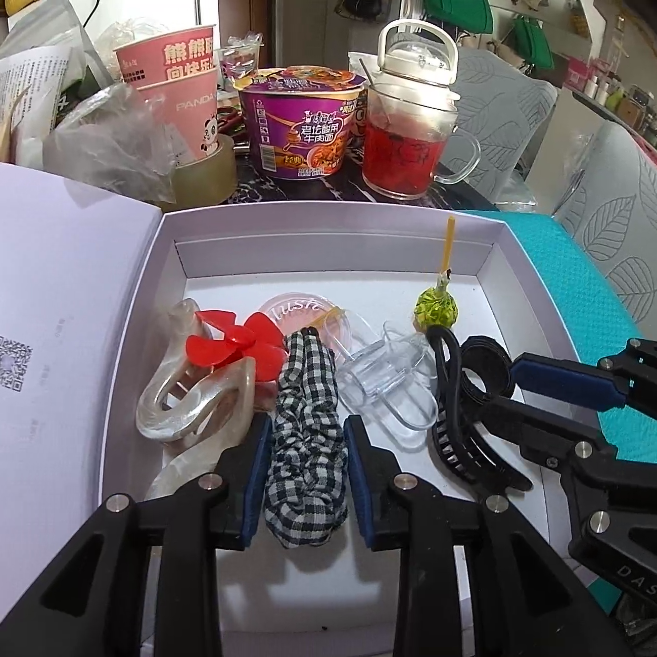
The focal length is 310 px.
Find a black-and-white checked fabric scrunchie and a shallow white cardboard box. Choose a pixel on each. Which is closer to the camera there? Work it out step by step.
Black-and-white checked fabric scrunchie: pixel (306, 445), depth ≈ 10.0 cm
Shallow white cardboard box: pixel (523, 282), depth ≈ 15.7 cm
Compare the depths: 10.0 < 15.7
Answer: black-and-white checked fabric scrunchie
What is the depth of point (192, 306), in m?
0.15
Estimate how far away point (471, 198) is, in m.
0.30
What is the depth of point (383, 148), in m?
0.24
